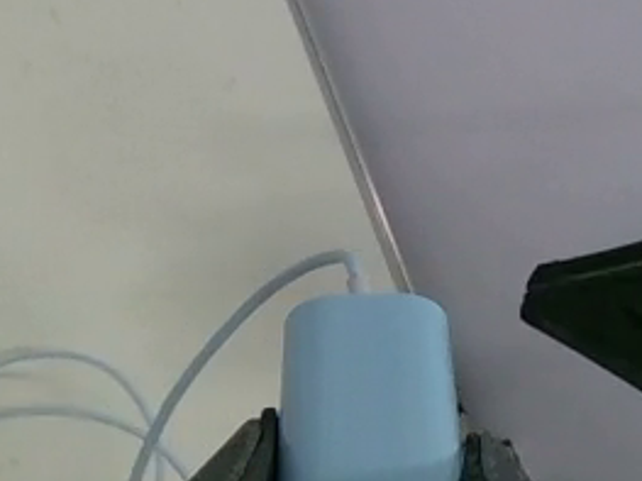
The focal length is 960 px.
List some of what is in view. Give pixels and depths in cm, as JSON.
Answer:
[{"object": "light blue plug", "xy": [367, 452], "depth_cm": 12.8}]

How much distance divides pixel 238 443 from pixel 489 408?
738 millimetres

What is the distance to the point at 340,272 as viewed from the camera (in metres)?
0.730

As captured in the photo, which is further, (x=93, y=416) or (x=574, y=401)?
(x=574, y=401)

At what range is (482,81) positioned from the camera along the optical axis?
0.812 meters

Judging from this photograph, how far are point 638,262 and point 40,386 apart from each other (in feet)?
0.964

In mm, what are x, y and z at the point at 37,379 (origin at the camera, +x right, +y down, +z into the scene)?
(-137, 68, 476)

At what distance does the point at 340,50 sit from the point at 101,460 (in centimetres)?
50.2

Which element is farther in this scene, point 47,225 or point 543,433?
point 543,433

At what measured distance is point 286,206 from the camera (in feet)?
2.303

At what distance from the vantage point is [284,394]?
0.463 feet

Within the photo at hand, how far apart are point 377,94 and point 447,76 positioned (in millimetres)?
71

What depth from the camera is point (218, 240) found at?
626 mm

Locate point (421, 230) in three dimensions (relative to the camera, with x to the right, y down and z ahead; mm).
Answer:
(91, -8, 860)

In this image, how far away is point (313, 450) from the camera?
0.425 ft

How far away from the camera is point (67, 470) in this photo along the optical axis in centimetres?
46.8

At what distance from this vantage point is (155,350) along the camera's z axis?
0.544 m
